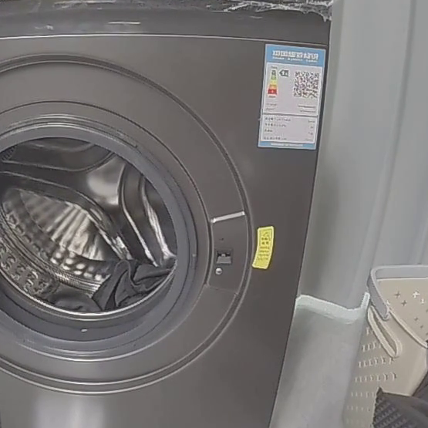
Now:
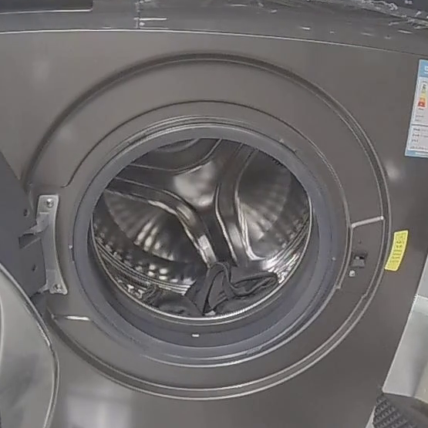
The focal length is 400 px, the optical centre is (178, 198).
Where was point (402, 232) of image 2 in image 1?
[266, 228]
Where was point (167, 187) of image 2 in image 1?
[78, 187]
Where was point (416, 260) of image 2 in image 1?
[290, 257]
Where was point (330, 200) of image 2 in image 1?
[180, 195]
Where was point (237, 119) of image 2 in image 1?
[79, 118]
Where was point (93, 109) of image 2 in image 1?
out of view
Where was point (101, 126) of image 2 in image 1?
out of view
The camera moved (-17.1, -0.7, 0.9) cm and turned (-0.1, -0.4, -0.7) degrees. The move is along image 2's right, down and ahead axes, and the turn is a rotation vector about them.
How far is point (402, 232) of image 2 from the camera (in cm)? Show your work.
In image 1: (266, 228)
Lens distortion: too large to triangulate
Depth by eye ≈ 46.2 cm
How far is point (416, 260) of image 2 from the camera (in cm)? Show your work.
In image 1: (290, 257)
Lens distortion: too large to triangulate
Depth by eye ≈ 47.6 cm
